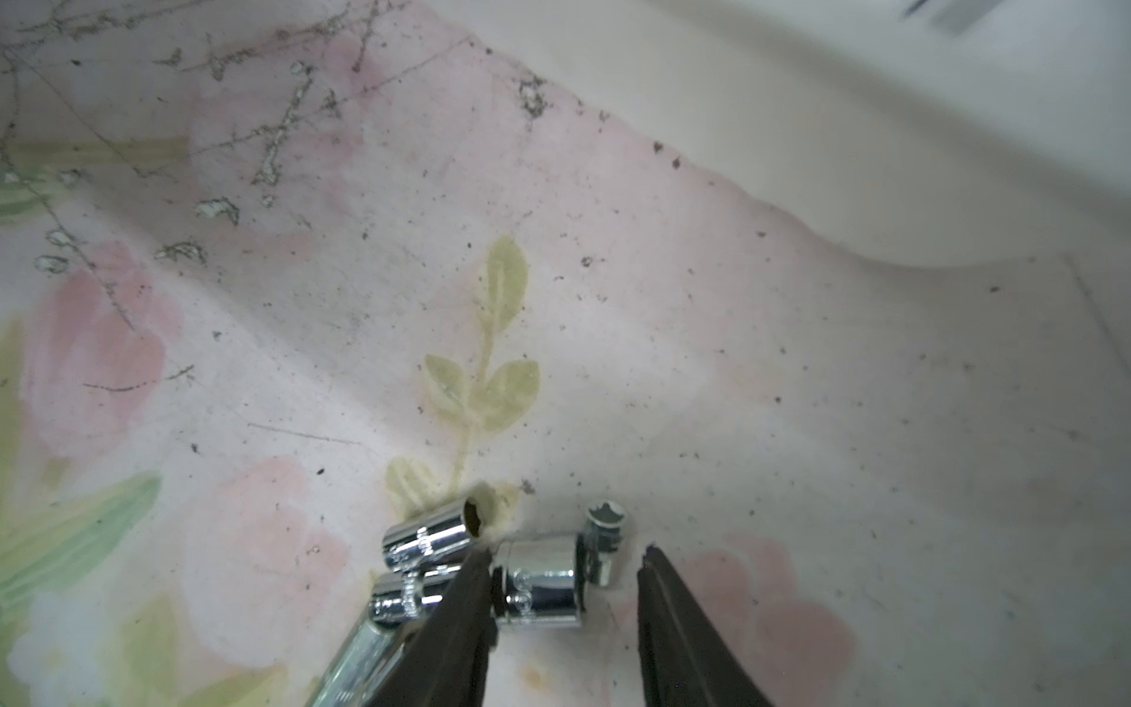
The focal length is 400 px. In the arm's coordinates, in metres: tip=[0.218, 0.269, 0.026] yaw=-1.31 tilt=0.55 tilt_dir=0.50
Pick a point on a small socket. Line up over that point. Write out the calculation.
Small socket: at (604, 538)
Where the gripper would land: (563, 570)
Offset right in the image ≈ 0.010 m
Offset up in the image ≈ 0.003 m
Image right, in the arm's axes = (cos(yaw), sin(yaw)) = (cos(-1.31), sin(-1.31)) = (0.258, -0.966)
Image up, in the arm's axes = (-sin(yaw), cos(yaw)) = (0.966, 0.258)
Move = offset right × image right + offset up × image up = 0.010 × (0.258, -0.966) + 0.003 × (0.966, 0.258) = (0.005, -0.009) m
Goal = tip + move = (0.218, 0.269) + (0.005, -0.009) = (0.223, 0.260) m
Length of the move = √(0.005² + (-0.009)²) = 0.010 m
Lined up before the move (within 0.02 m)? 0.010 < 0.02, so yes
